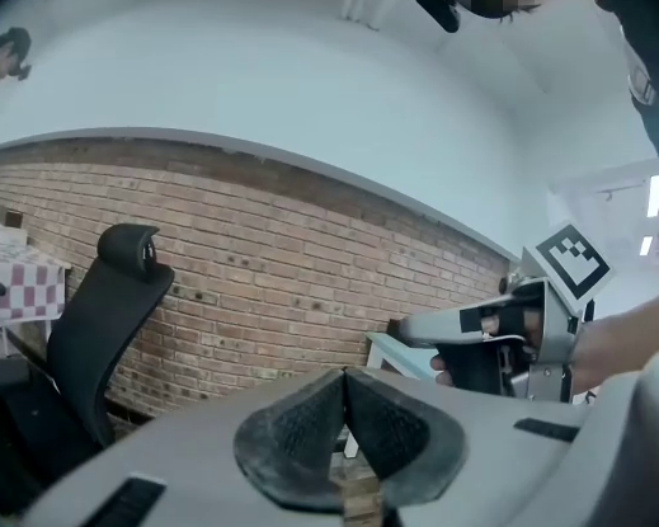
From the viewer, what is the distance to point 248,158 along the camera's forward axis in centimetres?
78.7

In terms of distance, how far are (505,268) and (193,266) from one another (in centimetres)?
208.5

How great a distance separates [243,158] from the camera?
78.2 cm

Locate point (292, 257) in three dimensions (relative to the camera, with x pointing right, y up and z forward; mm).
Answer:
(-159, 28, 822)

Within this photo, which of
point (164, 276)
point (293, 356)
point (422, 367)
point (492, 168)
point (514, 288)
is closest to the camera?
point (514, 288)

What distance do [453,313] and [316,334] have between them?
2.519 ft

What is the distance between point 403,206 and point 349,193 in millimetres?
310

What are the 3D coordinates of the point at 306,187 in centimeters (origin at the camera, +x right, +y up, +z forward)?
(-10.6, 35.0, 85.0)

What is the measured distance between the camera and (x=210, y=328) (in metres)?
0.718

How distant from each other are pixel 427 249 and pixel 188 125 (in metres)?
1.303

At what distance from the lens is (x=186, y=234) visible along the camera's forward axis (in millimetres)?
713

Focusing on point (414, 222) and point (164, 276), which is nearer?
point (164, 276)

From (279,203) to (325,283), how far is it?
1.341ft

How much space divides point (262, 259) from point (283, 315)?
0.256 meters

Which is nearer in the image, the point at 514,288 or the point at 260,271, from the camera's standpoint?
the point at 514,288

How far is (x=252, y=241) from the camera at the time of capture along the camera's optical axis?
0.782 meters

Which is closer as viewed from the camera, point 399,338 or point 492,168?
point 399,338

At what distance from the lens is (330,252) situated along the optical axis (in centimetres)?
86.5

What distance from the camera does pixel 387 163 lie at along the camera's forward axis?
80.5 centimetres

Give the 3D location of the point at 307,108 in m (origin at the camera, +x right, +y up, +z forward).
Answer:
(-0.103, 0.688, 0.725)

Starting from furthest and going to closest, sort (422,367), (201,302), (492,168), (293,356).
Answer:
(492,168) > (293,356) > (201,302) > (422,367)

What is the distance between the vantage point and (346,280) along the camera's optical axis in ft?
2.877

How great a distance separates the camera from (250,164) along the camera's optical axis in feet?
2.593
